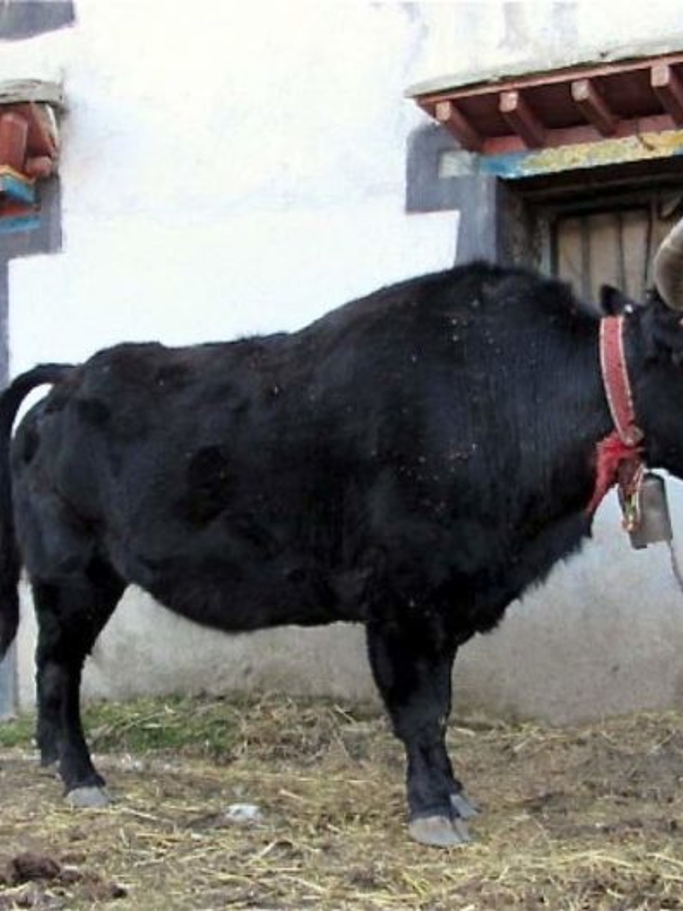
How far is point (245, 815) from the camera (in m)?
4.047
